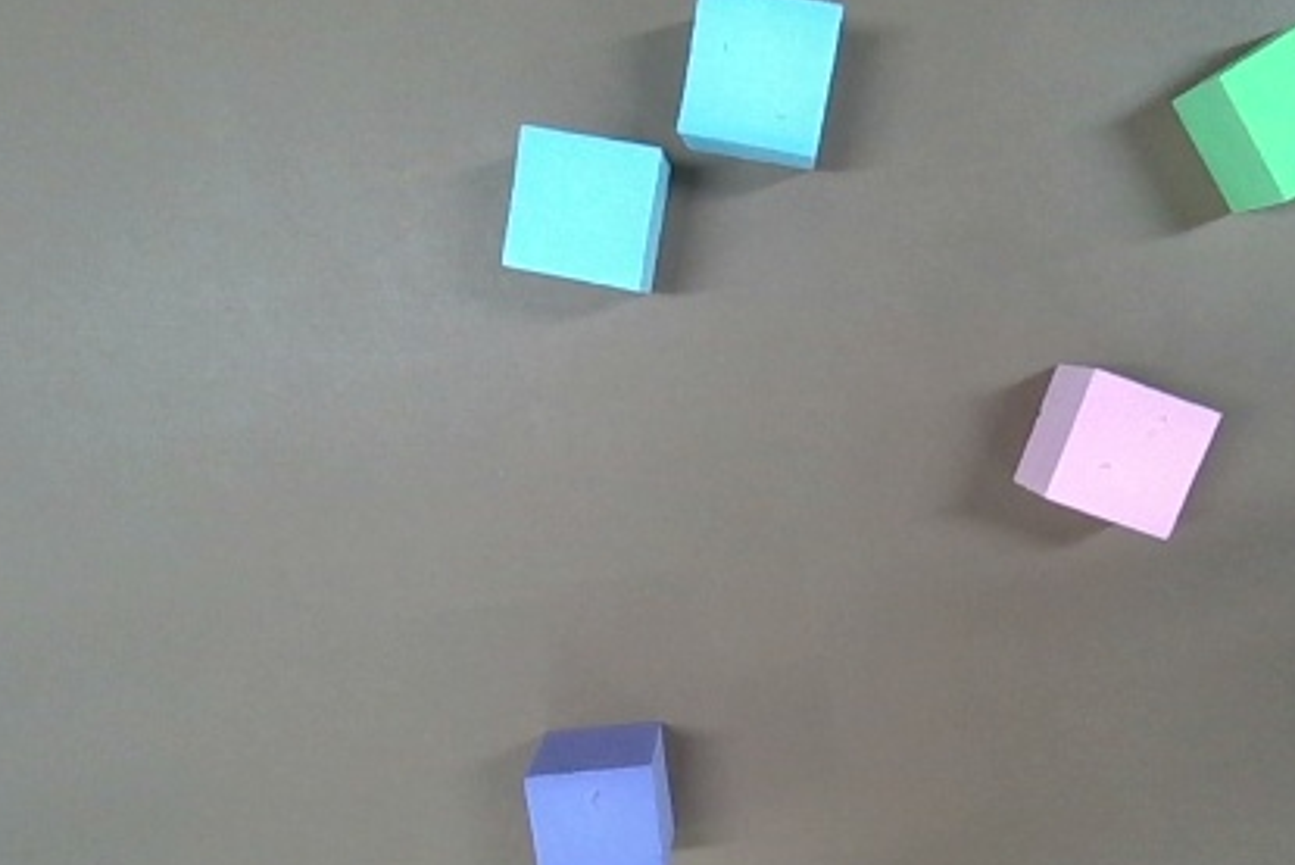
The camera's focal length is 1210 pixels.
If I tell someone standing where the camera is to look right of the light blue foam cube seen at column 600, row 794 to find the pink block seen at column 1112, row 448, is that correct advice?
yes
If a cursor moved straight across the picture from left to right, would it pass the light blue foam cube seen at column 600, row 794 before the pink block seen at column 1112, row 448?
yes
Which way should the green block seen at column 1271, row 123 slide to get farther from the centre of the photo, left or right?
right
